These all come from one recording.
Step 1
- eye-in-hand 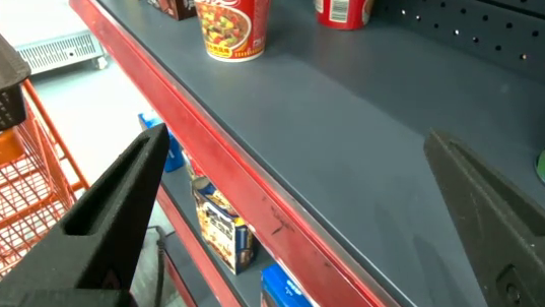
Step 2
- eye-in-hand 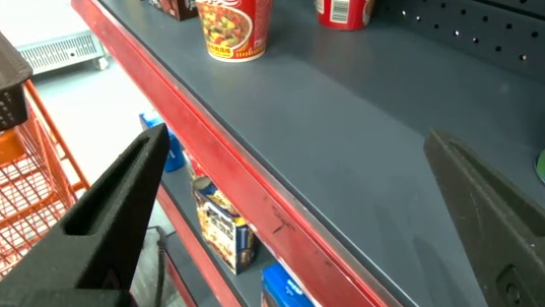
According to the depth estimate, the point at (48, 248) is 7.2 centimeters from the camera.
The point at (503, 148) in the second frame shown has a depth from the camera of 28.5 centimeters.
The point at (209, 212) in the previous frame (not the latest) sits 52.7 centimeters from the camera.
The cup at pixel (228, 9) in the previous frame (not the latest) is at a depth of 34.6 centimeters.
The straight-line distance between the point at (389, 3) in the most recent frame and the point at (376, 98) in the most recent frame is 21.0 centimeters.
